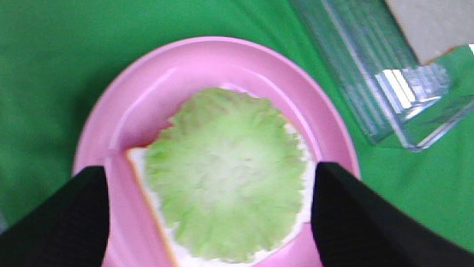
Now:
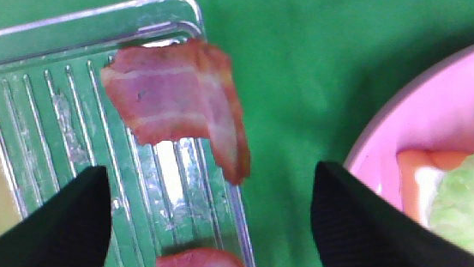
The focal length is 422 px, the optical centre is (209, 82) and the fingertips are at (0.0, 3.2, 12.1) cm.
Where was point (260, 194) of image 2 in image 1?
[18, 202]
